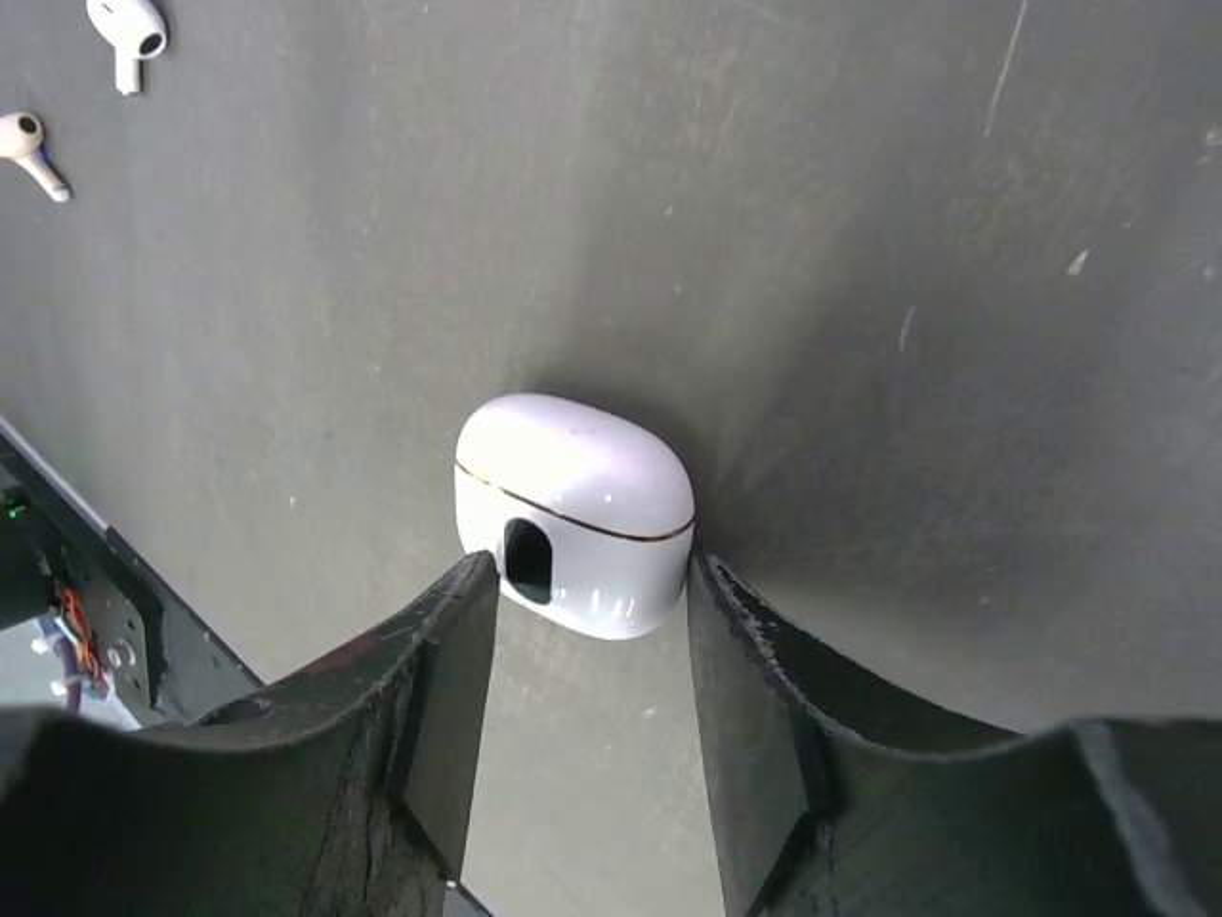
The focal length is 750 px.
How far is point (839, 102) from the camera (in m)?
0.11
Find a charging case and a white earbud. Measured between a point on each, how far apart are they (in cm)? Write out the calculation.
Charging case: pixel (579, 501), depth ≈ 13.1 cm
White earbud: pixel (138, 42), depth ≈ 19.7 cm
Offset across the image ≈ 16.9 cm
Depth offset = 19.7 − 13.1 = 6.6 cm
Straight-line distance = √(offset across the image² + depth offset²) = √(16.9² + 6.6²) = 18.1 cm
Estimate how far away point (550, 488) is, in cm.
13.4
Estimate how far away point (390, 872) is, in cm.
7.3
